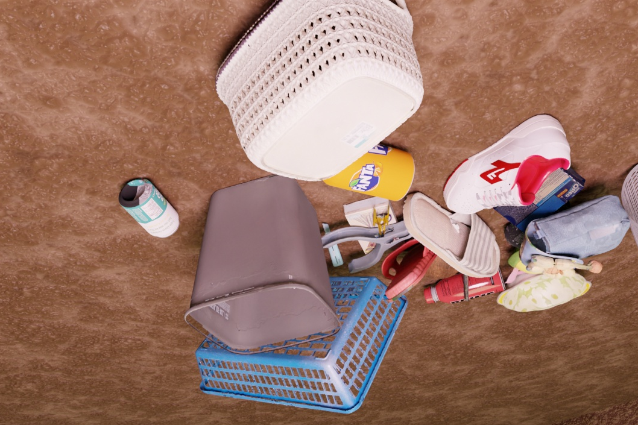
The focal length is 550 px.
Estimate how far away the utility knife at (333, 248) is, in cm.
106.5
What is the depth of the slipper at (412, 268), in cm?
100.7
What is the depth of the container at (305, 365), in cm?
101.7
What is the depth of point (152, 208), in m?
0.843
